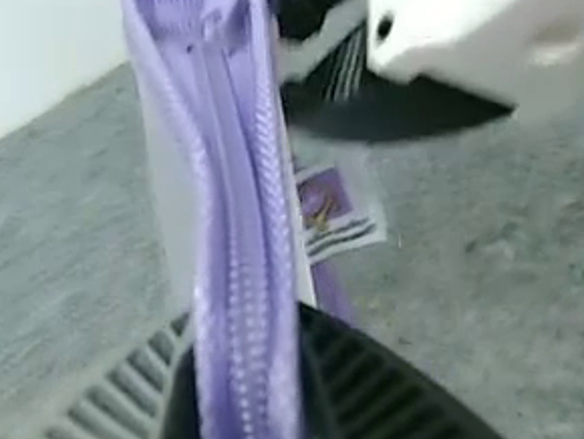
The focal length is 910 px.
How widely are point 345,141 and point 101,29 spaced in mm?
432

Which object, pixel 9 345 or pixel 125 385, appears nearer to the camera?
pixel 125 385

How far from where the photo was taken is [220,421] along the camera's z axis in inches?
4.58

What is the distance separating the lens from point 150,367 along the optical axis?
11.5cm

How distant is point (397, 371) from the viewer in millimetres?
115

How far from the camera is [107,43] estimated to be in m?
0.598

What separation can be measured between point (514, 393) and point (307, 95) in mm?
189

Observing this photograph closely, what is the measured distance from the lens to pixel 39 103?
58.1 cm

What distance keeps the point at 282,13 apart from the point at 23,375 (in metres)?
0.248

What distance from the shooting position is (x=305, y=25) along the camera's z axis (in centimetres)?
23.1

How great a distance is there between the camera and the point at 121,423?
10.4 cm

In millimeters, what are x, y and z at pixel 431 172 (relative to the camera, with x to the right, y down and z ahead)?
(69, -23, 447)

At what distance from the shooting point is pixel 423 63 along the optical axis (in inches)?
5.95

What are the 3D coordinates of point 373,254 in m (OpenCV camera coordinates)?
(0.037, 0.016, 0.414)

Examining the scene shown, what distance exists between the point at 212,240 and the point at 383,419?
35mm

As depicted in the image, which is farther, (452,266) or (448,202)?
(448,202)

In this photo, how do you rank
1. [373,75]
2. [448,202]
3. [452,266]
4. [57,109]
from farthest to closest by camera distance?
[57,109] → [448,202] → [452,266] → [373,75]

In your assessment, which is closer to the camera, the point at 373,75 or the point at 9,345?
the point at 373,75

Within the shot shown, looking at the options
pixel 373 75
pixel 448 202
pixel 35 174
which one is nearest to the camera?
pixel 373 75

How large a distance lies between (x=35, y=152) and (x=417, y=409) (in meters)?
0.477

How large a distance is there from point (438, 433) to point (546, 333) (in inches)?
10.69

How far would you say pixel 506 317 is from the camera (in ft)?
1.216

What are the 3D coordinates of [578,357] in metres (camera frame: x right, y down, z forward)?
(0.109, 0.052, 0.349)
